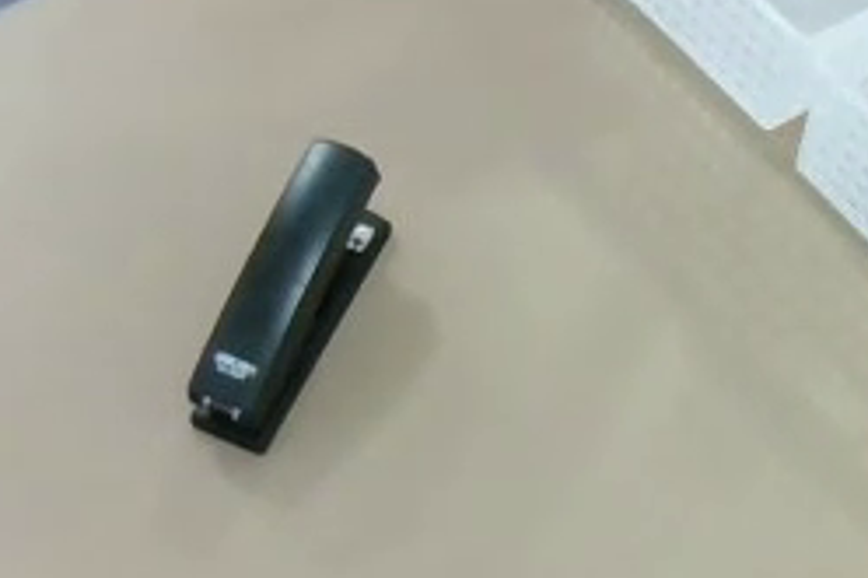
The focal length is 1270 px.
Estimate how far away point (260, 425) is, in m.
0.467
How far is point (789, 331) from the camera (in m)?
0.544
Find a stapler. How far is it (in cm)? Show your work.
Location: (288, 296)
Opposite edges: (216, 435), (365, 157)
Size in pixels = √((365 − 216)² + (435 − 157)²) = 315 px
Physical size ≈ 12.0 cm
Distance from the camera = focal length × physical size ÷ size in pixels = 1270 × 12.0 ÷ 315 = 48.4 cm
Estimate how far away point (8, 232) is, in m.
0.511
